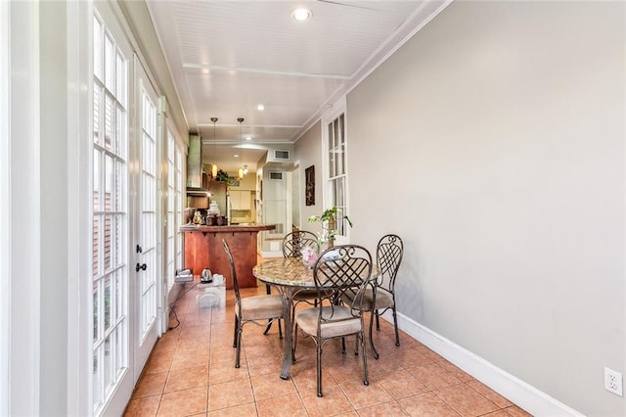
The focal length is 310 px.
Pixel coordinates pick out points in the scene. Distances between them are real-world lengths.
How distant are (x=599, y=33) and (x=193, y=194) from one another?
6405mm

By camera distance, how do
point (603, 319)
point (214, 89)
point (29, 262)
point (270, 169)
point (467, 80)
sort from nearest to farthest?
1. point (29, 262)
2. point (603, 319)
3. point (467, 80)
4. point (214, 89)
5. point (270, 169)

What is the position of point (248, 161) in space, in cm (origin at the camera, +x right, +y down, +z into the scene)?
(-202, -150, 971)

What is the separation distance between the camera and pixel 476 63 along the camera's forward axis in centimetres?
227

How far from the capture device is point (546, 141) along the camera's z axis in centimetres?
182

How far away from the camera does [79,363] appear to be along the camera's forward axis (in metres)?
1.29

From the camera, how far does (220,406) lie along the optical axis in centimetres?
198

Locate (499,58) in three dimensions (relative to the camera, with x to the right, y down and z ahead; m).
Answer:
(1.27, -1.02, 2.10)

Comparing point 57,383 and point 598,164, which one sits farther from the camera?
point 598,164

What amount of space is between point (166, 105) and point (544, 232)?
3578mm

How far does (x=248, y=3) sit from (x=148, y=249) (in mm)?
2206

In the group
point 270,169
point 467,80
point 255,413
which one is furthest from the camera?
point 270,169

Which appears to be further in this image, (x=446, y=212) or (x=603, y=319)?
(x=446, y=212)

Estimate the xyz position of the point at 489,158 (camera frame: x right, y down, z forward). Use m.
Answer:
(1.25, -0.36, 2.18)

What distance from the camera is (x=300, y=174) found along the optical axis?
6.89 meters

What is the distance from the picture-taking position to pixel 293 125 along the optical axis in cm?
618

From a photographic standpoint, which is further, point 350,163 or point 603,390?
point 350,163

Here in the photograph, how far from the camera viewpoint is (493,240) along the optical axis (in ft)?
7.09

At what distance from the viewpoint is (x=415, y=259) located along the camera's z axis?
298 cm

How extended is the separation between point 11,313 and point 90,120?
861 millimetres

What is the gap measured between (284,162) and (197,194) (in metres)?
2.22

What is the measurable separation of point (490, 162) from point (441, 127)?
600 mm

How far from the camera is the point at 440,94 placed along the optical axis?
2.62 meters
